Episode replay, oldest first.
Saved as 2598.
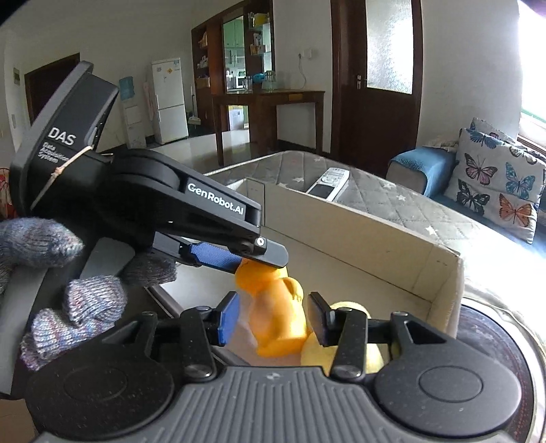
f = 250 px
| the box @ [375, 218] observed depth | 24.1 cm |
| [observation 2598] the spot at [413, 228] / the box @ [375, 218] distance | 16.4 cm |
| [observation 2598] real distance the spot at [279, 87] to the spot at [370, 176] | 235.8 cm |
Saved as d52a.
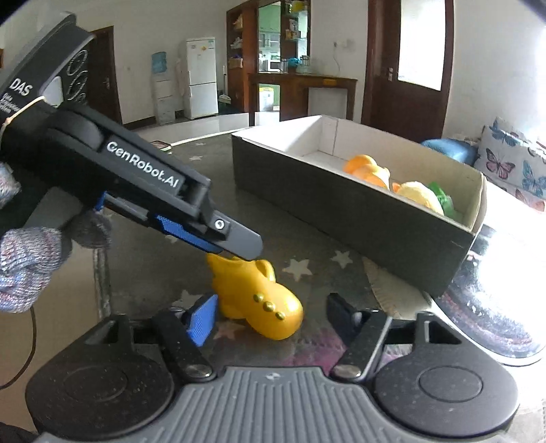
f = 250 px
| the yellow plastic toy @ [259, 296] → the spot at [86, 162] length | 10.4 cm |
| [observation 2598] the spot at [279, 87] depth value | 237.5 cm |
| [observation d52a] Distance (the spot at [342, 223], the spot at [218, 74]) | 464.7 cm |
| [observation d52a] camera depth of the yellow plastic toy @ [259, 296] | 13.1 cm |
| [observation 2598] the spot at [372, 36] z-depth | 166.7 cm |
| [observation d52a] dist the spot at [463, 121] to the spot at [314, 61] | 174.6 cm |
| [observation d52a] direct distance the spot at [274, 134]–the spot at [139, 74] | 436.7 cm |
